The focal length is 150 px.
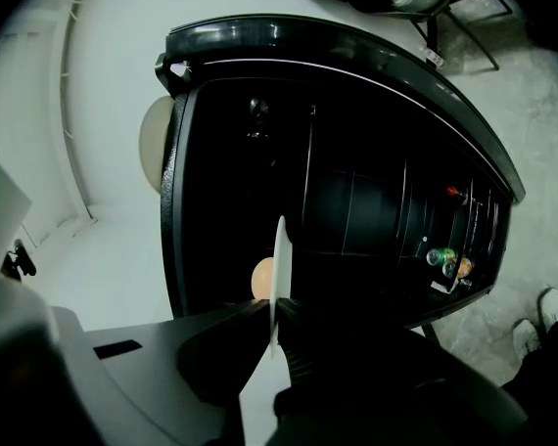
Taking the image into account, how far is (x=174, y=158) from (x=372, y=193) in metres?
0.542

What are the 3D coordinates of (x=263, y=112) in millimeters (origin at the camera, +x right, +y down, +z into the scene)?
(-21, -154, 180)

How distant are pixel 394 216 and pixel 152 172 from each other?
2.173 ft

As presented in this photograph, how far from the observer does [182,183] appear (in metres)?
0.151

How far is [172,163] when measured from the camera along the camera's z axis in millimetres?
146

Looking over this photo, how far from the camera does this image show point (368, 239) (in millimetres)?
480

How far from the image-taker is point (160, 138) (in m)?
0.137

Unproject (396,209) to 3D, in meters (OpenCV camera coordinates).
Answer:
(0.436, -0.052, 0.465)

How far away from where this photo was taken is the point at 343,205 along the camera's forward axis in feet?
1.530

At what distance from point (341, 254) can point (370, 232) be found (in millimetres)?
134

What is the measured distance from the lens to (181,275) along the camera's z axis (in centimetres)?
16.6

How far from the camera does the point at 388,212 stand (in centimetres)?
46.6

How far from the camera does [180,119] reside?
138 millimetres

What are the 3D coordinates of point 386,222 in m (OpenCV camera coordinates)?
(0.389, -0.004, 0.471)

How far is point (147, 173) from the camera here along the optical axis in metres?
0.135
